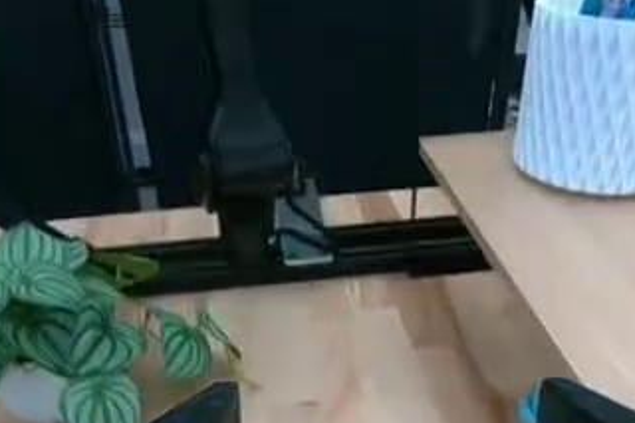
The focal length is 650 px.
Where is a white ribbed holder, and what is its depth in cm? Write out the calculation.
Position in the image: (616, 70)
Endpoints: (599, 193), (627, 20)
Size in pixels = √((627 - 599)² + (193 - 20)²) = 175 px
Physical size ≈ 11.3 cm
Distance from the camera = focal length × physical size / size in pixels = 650 × 11.3 / 175 = 42.0 cm
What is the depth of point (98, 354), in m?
0.435
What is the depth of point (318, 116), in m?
1.377
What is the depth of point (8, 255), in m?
0.450
